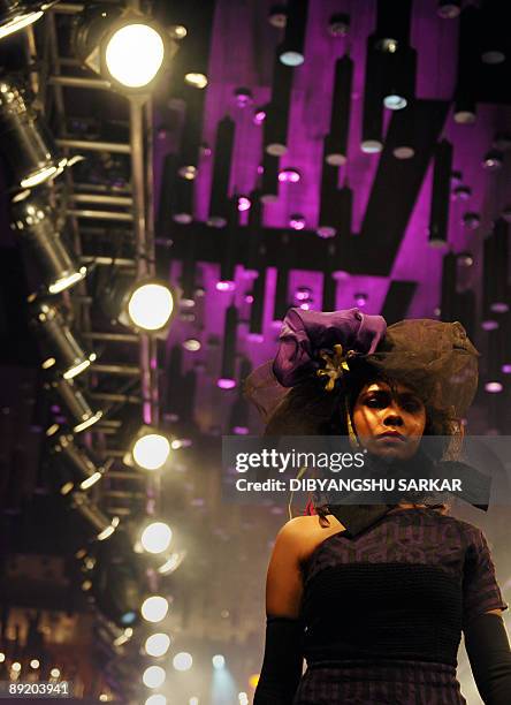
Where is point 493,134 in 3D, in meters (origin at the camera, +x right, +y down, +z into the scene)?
(1.20, -1.10, 5.21)

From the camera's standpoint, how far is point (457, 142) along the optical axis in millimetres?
5285

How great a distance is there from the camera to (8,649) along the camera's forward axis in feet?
29.9

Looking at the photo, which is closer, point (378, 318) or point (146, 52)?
point (378, 318)

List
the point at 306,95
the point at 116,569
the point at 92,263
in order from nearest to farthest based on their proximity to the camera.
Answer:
the point at 92,263, the point at 306,95, the point at 116,569

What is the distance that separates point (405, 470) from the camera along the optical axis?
132cm

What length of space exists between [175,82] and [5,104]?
3.02 feet

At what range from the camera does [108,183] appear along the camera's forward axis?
3770mm

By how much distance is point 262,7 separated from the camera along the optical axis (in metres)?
4.45

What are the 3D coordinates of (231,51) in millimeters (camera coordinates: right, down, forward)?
(-108, -1374, 4723)

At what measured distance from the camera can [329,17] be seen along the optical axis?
4.06 meters

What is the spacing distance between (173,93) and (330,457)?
2.87 m

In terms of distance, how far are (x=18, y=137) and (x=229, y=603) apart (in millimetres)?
7011

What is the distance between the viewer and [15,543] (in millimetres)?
8961

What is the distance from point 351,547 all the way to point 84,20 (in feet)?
6.69

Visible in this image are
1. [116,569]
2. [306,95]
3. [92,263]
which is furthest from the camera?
[116,569]

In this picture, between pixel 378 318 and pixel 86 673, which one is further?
pixel 86 673

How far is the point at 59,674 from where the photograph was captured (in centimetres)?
907

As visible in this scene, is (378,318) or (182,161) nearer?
(378,318)

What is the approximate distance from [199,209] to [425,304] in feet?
5.53

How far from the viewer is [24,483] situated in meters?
8.75

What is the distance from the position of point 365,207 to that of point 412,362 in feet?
14.6

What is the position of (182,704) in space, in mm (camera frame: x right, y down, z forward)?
(-902, 4338, 12766)
